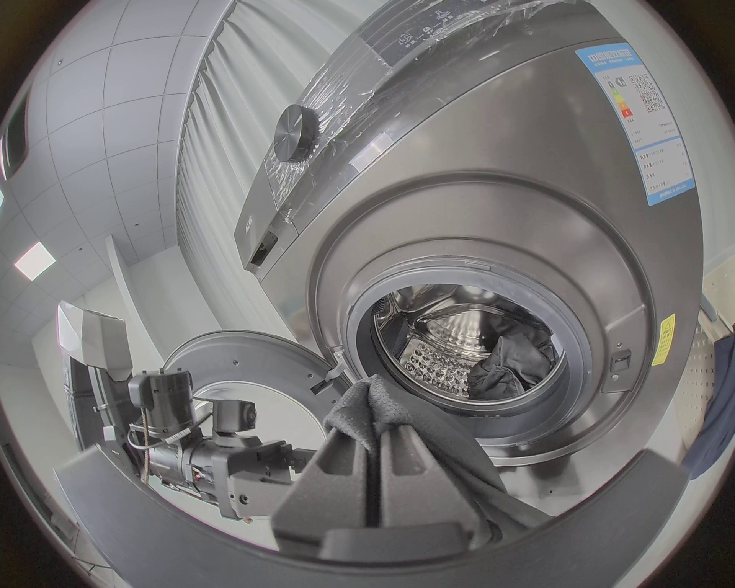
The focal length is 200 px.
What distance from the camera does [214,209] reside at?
4.530 feet

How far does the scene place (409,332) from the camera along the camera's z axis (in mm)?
608

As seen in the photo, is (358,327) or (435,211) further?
(358,327)

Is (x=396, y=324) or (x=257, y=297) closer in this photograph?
(x=396, y=324)

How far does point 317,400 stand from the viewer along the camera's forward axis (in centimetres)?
31.7

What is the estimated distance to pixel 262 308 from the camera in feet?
5.282

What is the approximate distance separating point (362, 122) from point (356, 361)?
12.11 inches

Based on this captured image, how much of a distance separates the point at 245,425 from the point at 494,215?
26.7 cm

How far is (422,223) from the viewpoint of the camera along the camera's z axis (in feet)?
0.523

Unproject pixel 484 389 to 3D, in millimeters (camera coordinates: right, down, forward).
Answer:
(266, 217, 386)

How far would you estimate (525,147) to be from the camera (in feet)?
0.280

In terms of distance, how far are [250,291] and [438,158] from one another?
72.30 inches

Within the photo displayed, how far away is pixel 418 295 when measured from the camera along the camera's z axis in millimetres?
543

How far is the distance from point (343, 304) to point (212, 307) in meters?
3.714

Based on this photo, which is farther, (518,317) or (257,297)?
(257,297)

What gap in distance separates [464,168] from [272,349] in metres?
0.341

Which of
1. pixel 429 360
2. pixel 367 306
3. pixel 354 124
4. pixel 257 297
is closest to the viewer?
pixel 354 124

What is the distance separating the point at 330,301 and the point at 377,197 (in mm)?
167

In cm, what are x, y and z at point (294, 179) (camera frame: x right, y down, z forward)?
(-7.7, -12.1, 18.5)

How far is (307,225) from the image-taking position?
0.217m

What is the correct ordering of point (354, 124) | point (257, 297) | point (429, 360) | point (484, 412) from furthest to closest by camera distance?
point (257, 297), point (429, 360), point (484, 412), point (354, 124)

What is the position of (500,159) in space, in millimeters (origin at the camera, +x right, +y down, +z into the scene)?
(86, -87, 98)

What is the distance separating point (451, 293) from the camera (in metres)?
0.473
